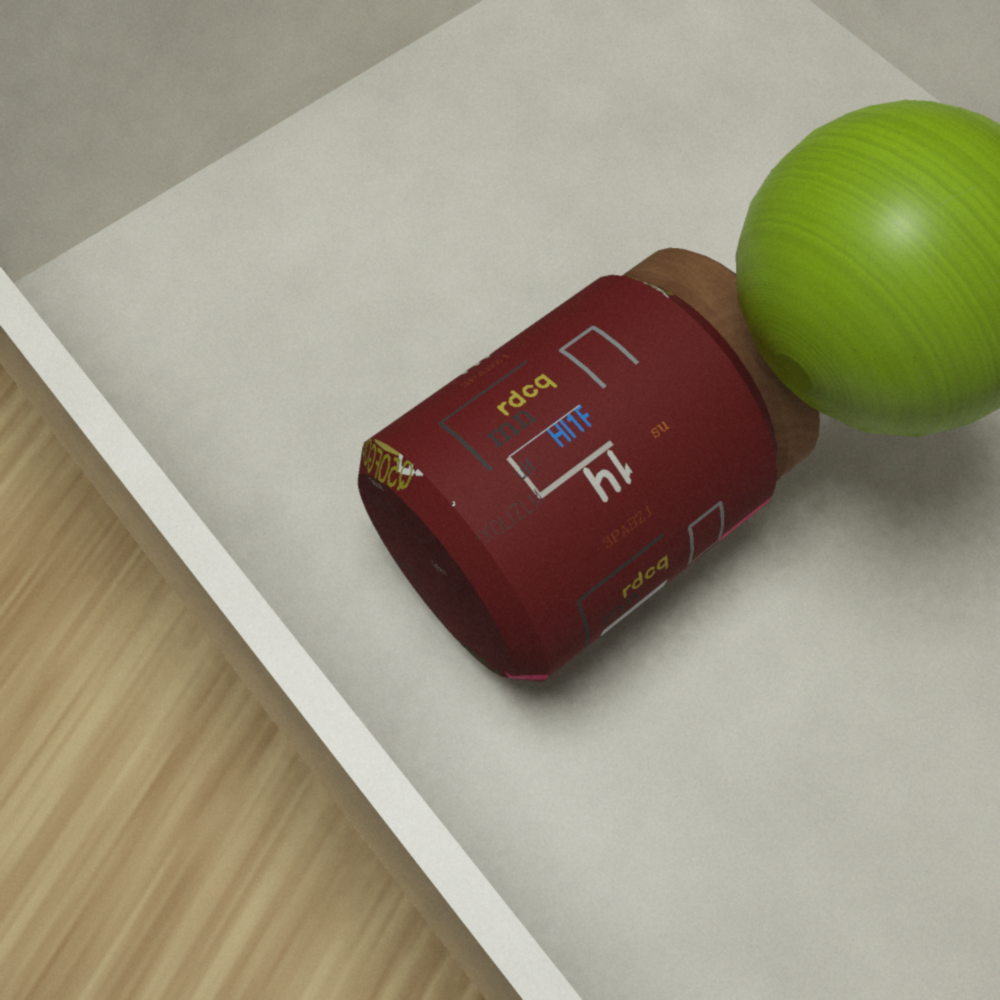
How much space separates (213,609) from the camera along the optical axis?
248 millimetres

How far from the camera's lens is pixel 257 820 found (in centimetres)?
33.1

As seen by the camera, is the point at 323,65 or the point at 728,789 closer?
the point at 728,789

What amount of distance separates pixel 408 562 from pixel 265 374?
0.090m

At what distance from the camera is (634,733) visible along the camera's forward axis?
337 mm

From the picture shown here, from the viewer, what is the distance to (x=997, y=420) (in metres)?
0.376

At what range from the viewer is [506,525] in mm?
285

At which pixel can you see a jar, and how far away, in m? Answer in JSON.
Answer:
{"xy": [584, 463], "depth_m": 0.291}

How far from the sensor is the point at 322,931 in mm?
319

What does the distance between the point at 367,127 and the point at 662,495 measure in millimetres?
196

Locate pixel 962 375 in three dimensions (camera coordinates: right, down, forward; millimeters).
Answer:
(92, -25, 257)

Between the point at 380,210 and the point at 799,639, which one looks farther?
the point at 380,210

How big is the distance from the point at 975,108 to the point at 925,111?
17.9cm

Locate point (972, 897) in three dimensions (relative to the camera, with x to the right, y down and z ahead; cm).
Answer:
(11.6, 9.8, 31.8)

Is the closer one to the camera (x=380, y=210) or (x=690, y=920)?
(x=690, y=920)

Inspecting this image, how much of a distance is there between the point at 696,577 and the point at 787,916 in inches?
3.60

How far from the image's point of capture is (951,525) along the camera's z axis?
362mm

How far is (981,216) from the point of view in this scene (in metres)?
0.247
